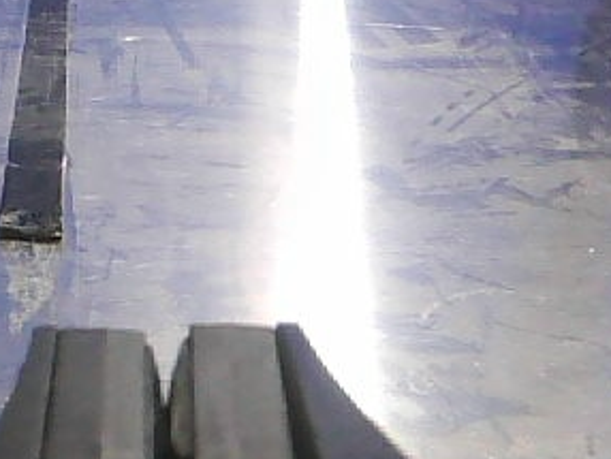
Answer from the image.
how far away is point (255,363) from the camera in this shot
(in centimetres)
10.7
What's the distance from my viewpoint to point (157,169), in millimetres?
309
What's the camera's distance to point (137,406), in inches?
3.9
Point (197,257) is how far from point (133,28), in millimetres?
151
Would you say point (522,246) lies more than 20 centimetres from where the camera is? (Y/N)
Y
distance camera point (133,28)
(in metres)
0.395
